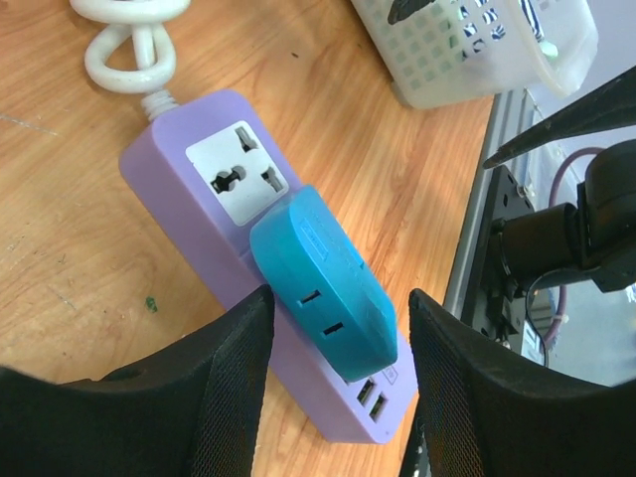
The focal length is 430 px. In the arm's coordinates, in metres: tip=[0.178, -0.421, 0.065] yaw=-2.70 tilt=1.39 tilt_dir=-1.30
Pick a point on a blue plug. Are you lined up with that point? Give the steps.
Blue plug: at (311, 248)
Where the gripper would land, going straight down: (340, 296)
Gap right in the image ≈ -0.023 m
Gap up in the image ≈ 0.007 m
Image right, in the arm's axes = (cos(yaw), sin(yaw)) = (cos(-2.70), sin(-2.70)) = (-0.904, -0.427)
Image up, in the arm's axes = (-sin(yaw), cos(yaw)) = (0.427, -0.904)
Move = gap right · image right + gap up · image up = -0.023 · (-0.904, -0.427) + 0.007 · (0.427, -0.904) = (0.024, 0.003) m
Goal = tip + move = (0.178, -0.421) + (0.024, 0.003) = (0.202, -0.418) m
Distance to move = √(0.024² + 0.003²) = 0.024 m
Lined up (within 0.02 m)? 0.024 ≥ 0.02, so no
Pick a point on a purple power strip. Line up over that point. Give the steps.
Purple power strip: at (171, 169)
Where the gripper would land, going straight down: (340, 296)
Gap right in the image ≈ -0.058 m
Gap up in the image ≈ 0.036 m
Image right, in the arm's axes = (cos(yaw), sin(yaw)) = (cos(-2.70), sin(-2.70)) = (-0.904, -0.427)
Image up, in the arm's axes = (-sin(yaw), cos(yaw)) = (0.427, -0.904)
Move = gap right · image right + gap up · image up = -0.058 · (-0.904, -0.427) + 0.036 · (0.427, -0.904) = (0.068, -0.008) m
Goal = tip + move = (0.178, -0.421) + (0.068, -0.008) = (0.246, -0.429) m
Distance to move = √(0.068² + (-0.008)²) = 0.068 m
Lined up already (within 0.02 m)? 0.068 ≥ 0.02, so no
